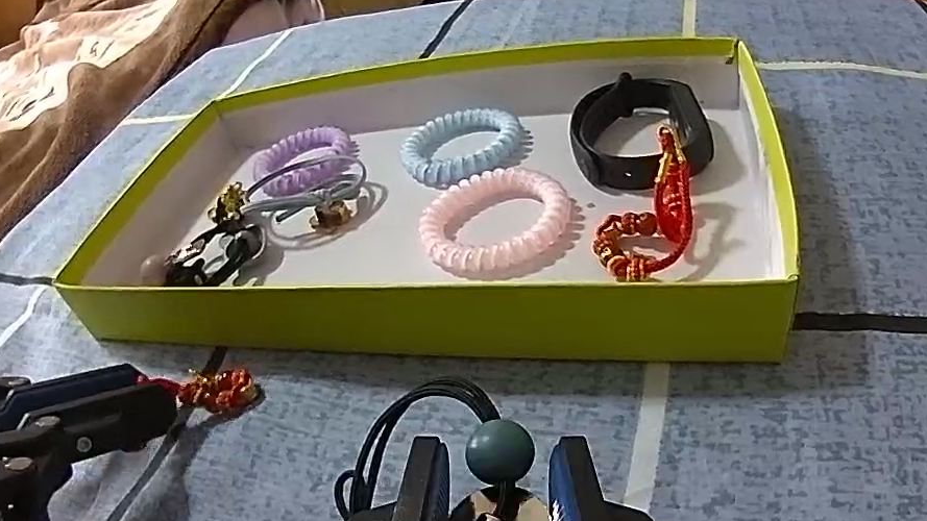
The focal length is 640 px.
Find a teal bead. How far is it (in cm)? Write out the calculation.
Position in the image: (499, 451)
Opposite edges: (465, 451), (534, 451)
Size in the image = 534 − 465 = 69 px
Actual size ≈ 1.3 cm
Distance = focal length × actual size ÷ size in the image = 640 × 1.3 ÷ 69 = 12.1 cm
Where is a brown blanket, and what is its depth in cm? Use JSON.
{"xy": [135, 51], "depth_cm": 81.6}
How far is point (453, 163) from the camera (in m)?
0.257
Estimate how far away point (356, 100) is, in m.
0.306
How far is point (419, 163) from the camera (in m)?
0.264
